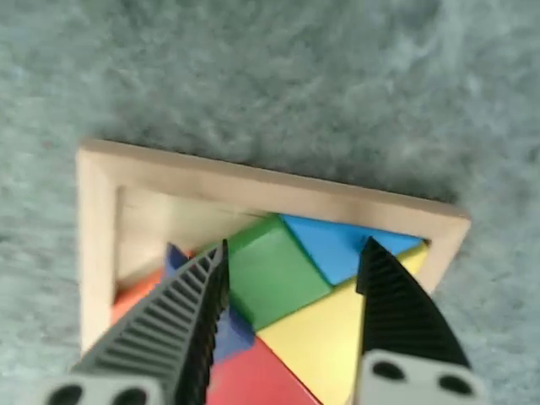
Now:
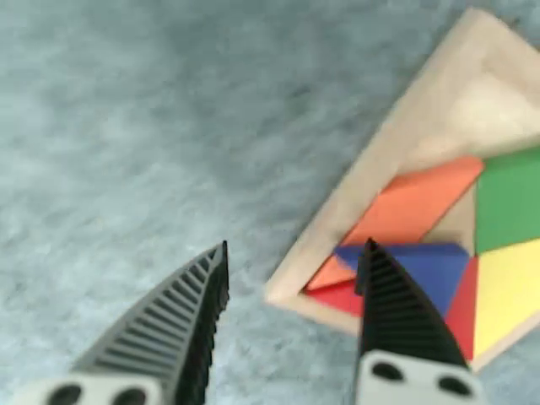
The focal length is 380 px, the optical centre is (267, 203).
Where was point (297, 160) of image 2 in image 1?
[56, 287]
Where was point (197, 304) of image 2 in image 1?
on the gripper
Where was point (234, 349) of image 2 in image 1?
out of view
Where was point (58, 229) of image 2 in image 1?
out of view
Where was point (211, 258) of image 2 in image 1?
on the gripper
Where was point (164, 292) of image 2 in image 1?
on the gripper
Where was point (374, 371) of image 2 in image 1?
on the gripper
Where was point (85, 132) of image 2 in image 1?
out of view
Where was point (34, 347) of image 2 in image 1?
out of view
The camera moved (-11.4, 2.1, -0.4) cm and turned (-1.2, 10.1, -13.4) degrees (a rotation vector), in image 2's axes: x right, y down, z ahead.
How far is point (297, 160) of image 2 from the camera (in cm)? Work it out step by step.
Match in image 1: (56, 287)
Lens distortion: small
With the camera's turn undone = (56, 287) rotated by (1.2, -10.1, 13.4) degrees = (-56, 223)
Disparity in x = -56 - 297 = -353 px
Pixels from centre = -56 - 267 = -323 px
Depth = (focal length * move right - pixels from centre * move ahead) / disparity = (380 * (-11.4) - (-323) * (-0.4)) / (-353) = (-4332 - 129.2) / (-353) = -4461.2 / (-353) = 12.6 cm
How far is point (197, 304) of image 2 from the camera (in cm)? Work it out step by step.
Match in image 1: it moves with the camera, so can't triangulate
Depth: about 9.5 cm
